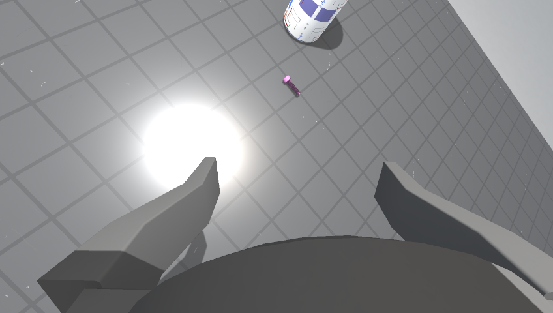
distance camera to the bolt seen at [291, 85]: 269 millimetres
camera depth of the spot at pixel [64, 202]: 182 millimetres
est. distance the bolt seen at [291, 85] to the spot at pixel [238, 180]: 127 millimetres
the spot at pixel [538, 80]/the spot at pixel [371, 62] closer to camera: the spot at pixel [371, 62]
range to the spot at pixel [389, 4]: 372 millimetres
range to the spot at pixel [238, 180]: 233 millimetres
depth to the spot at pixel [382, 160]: 305 millimetres
